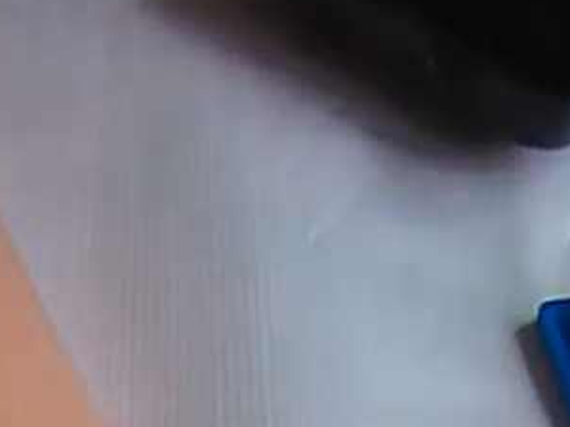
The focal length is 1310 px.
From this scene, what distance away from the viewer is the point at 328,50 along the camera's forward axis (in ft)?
1.07

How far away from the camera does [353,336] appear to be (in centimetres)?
26.3

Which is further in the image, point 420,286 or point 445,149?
point 445,149

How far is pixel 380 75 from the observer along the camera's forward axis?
321mm

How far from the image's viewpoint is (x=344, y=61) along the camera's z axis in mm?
324

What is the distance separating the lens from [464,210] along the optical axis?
0.957 feet

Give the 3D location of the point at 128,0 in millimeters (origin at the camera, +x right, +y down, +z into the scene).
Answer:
(-41, -57, 355)

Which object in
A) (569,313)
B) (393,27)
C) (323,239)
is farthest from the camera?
(393,27)

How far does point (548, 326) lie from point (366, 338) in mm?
37

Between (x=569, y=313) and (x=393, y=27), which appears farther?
(x=393, y=27)

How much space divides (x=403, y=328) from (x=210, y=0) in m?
0.12

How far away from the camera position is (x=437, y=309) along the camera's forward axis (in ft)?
0.88

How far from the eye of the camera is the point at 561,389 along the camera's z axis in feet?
0.83

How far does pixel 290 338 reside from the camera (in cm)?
26.4

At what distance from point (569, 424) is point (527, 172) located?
2.70 inches

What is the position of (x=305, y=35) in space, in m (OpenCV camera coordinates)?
(0.005, -0.045, 0.331)

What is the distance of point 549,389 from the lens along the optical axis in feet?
0.83

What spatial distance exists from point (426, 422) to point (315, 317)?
3.5cm

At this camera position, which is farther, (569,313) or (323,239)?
(323,239)

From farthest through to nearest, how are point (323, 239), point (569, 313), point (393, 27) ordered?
1. point (393, 27)
2. point (323, 239)
3. point (569, 313)

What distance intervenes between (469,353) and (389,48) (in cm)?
9.4

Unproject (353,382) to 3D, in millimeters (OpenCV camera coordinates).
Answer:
(13, 32, 253)
